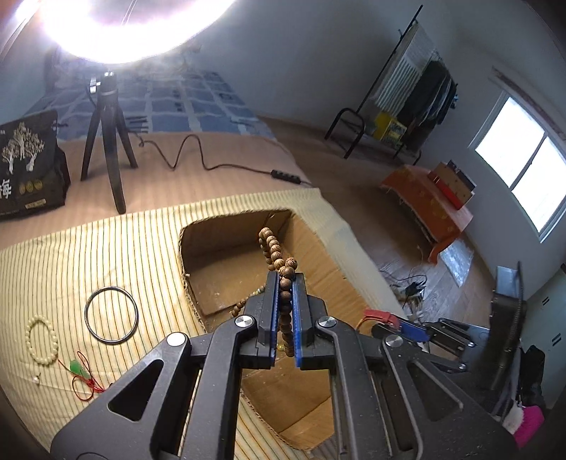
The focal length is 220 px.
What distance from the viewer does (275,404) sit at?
17.3cm

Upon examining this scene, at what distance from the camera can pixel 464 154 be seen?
2.11 meters

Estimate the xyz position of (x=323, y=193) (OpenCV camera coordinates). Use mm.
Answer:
(227, -166, 1193)

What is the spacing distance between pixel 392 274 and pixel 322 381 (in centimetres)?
88.1

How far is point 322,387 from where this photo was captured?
20.4 centimetres

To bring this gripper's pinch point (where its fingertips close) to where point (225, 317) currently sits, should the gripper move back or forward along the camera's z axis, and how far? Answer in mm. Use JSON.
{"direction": "forward", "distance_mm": 93}

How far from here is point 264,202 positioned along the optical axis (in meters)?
0.40

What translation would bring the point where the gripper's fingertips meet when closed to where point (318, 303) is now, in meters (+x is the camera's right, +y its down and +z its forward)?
(0.016, 0.002, -0.036)

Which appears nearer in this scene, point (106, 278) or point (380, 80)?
point (106, 278)

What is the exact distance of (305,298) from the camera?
3.79 inches

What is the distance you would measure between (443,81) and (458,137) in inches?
47.09

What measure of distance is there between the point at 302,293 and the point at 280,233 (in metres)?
0.23

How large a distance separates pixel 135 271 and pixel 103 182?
7.57 inches

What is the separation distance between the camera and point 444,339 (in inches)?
6.11

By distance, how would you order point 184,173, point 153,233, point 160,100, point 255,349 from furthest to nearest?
point 160,100 > point 184,173 > point 153,233 > point 255,349

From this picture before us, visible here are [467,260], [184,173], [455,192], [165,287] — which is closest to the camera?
[165,287]

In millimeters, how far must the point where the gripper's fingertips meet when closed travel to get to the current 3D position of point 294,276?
14

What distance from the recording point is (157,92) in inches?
24.71

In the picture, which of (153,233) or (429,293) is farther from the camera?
(429,293)

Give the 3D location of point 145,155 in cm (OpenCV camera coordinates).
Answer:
(-27.7, -13.5, 36.0)

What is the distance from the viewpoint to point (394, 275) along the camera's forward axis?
37.50 inches

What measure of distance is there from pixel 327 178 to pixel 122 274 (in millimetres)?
1281

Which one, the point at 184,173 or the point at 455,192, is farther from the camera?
the point at 455,192

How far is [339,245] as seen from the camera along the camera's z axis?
39.8 centimetres

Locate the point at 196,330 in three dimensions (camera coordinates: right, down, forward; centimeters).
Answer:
(-9.4, 11.8, 20.5)

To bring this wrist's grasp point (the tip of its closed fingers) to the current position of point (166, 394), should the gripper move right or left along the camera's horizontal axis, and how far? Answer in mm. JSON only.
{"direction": "left", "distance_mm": 32}

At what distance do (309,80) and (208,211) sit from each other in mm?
1746
